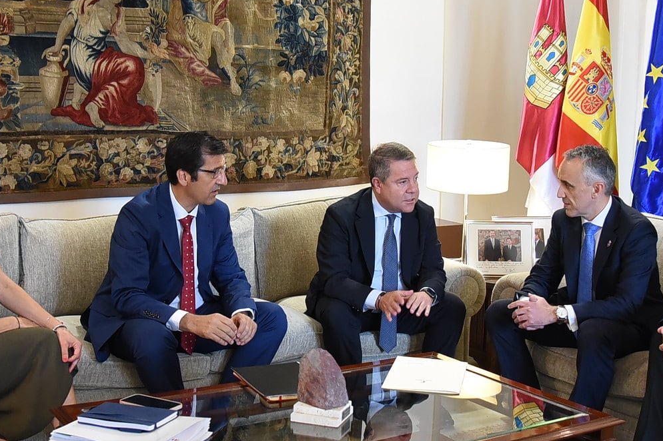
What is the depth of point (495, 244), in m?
4.383
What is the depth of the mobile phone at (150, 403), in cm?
244.1
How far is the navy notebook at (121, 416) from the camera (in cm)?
221.1
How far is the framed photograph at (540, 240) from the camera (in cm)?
438.3
